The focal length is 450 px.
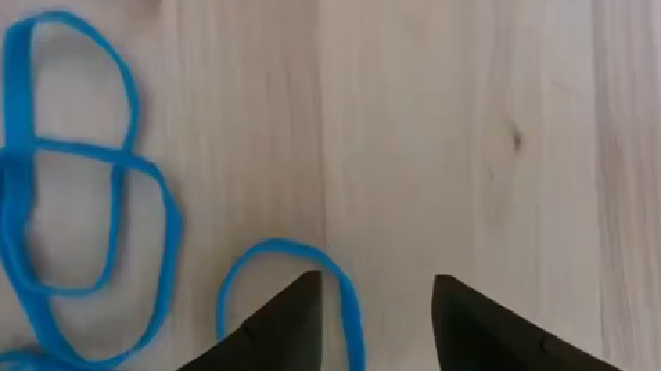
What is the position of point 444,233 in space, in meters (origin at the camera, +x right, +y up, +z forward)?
(0.036, -0.015, 0.142)

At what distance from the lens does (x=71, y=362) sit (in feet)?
0.384

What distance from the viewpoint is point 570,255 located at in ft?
0.488

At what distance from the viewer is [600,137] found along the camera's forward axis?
153 millimetres

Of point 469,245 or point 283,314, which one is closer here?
point 283,314

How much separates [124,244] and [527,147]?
0.423ft

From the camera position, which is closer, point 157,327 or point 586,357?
point 586,357

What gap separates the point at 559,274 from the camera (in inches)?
5.81

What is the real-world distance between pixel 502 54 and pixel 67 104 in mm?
133

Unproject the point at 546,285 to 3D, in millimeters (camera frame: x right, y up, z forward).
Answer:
(72, -34, 147)

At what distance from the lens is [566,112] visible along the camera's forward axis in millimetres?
151

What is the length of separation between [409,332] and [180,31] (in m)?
0.114

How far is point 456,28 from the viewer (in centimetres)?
14.7

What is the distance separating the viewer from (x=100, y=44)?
0.413ft

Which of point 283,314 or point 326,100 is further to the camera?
point 326,100

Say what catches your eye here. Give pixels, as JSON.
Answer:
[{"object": "blue rubber bands", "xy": [72, 223]}]

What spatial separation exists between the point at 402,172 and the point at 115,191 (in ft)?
0.277

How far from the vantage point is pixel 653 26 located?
0.521 ft
